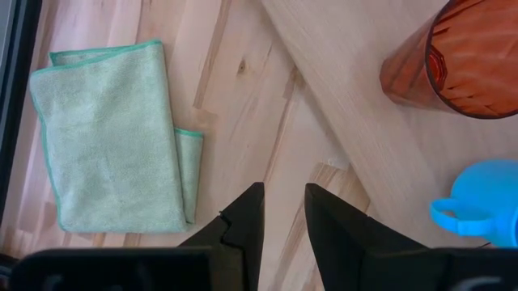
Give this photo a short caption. Gripper above a wooden table with a cloth and cups
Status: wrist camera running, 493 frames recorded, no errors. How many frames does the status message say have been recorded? The status message says 493 frames have been recorded.
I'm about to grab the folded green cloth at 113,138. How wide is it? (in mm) 219 mm
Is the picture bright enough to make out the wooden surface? Yes, the scene is well lit and the wood grain is easy to see.
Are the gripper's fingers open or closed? The gripper is open, with a gap between its two black fingers.
